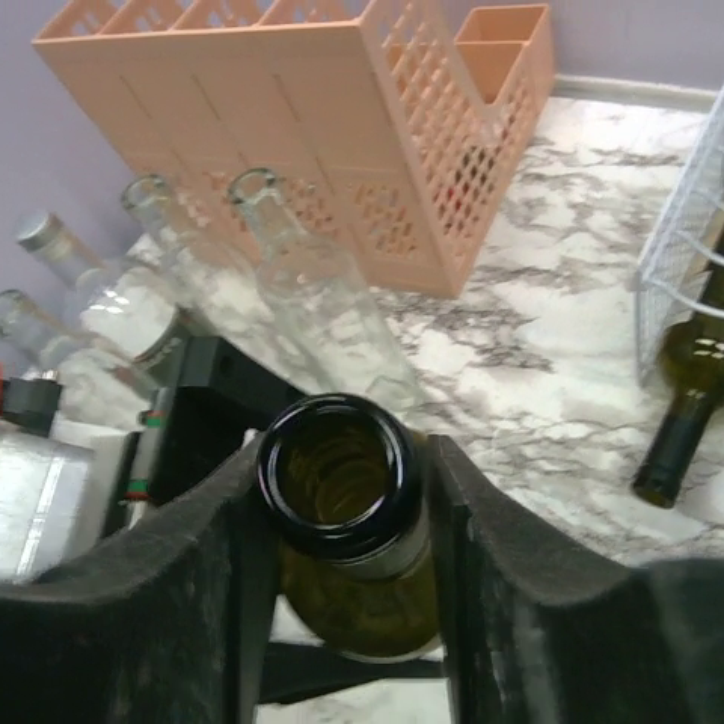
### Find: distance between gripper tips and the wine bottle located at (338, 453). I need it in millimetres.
Approximately 18 millimetres.

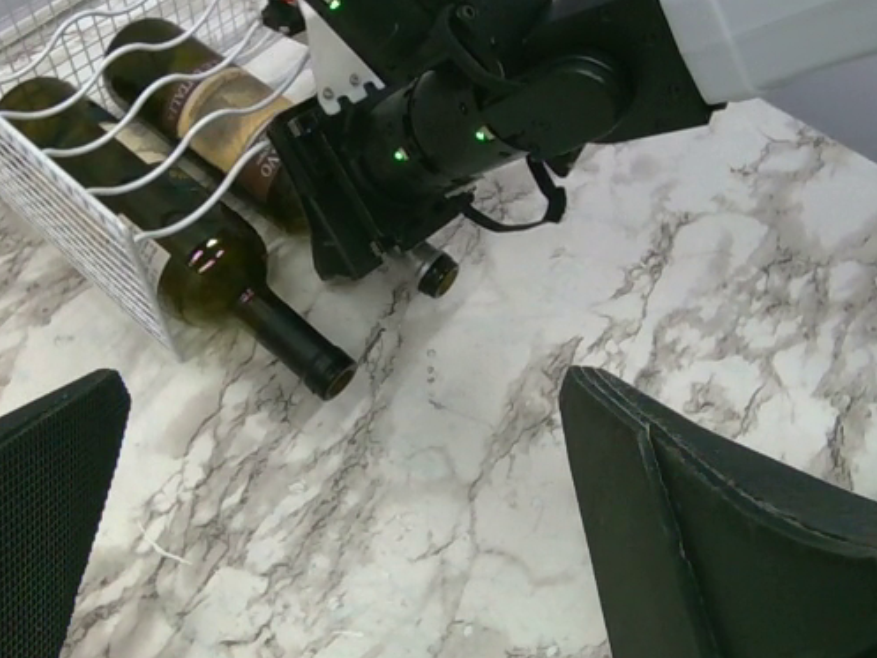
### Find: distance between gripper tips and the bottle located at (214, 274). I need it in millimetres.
Approximately 312 millimetres.

